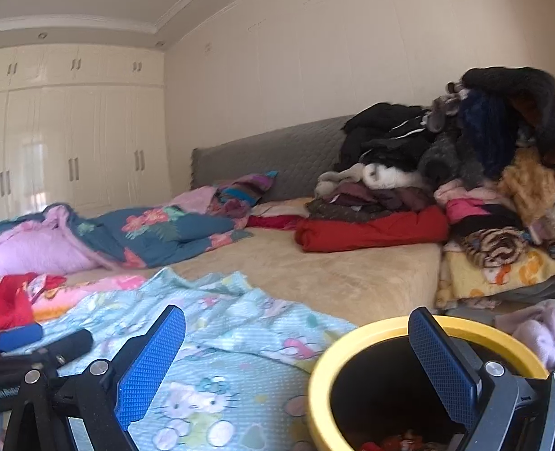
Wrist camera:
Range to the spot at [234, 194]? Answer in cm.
178.9 cm
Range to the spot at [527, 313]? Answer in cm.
47.0 cm
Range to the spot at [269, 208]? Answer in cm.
169.3 cm
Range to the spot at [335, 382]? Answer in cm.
25.8 cm
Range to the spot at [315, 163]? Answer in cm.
167.2 cm
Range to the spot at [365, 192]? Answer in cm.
99.5 cm
